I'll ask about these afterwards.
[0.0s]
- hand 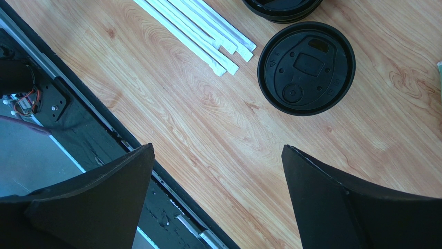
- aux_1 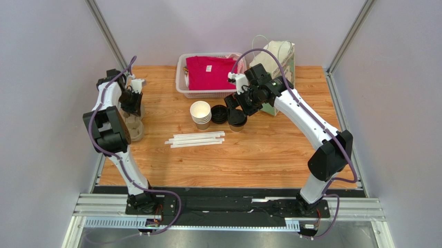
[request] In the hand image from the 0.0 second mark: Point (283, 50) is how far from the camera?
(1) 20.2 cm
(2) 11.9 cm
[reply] 1
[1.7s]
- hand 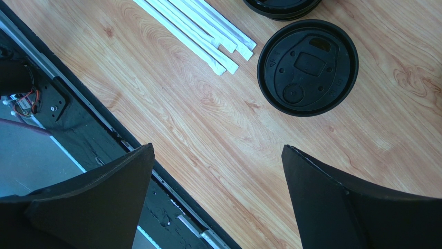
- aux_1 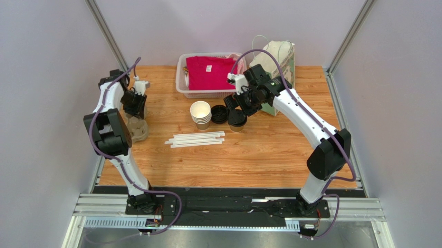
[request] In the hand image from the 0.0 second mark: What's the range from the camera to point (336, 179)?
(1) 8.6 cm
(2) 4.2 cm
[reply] 1
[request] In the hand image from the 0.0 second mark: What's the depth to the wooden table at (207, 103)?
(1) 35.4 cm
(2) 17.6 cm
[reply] 1
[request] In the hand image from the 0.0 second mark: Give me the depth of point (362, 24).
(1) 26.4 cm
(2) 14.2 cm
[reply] 1
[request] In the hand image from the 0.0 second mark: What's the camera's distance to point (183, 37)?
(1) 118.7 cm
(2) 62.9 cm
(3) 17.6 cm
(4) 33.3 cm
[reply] 4
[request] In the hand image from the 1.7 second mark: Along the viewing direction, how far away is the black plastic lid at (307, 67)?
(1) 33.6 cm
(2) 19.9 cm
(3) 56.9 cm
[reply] 2
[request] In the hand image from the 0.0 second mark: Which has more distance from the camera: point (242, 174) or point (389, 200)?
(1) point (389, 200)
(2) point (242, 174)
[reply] 2
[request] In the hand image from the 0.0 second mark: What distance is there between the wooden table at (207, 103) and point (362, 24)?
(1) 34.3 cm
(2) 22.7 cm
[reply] 2
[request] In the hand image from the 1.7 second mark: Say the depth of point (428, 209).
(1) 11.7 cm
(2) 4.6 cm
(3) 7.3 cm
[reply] 2
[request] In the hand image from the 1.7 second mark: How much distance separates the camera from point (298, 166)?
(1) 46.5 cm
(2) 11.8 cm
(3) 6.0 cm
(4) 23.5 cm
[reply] 2
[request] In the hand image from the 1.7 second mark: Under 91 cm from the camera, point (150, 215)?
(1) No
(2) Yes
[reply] 2
